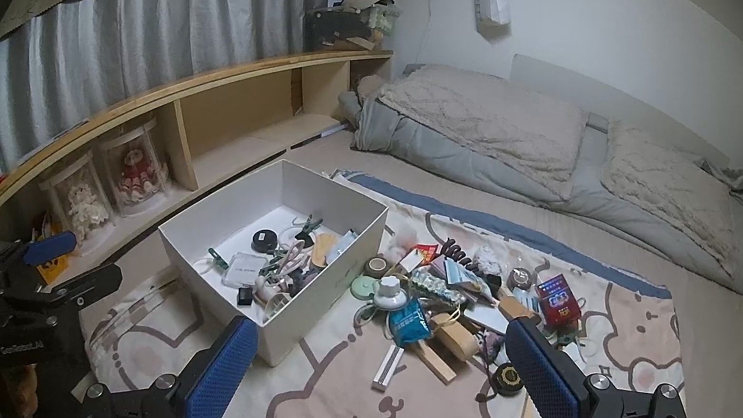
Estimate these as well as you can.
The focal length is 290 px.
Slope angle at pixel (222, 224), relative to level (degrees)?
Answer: 83
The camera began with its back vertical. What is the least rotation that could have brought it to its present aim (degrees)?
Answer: 32
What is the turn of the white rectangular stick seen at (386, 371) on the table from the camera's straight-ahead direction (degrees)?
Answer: 24
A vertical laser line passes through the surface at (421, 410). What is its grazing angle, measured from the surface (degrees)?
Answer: 90
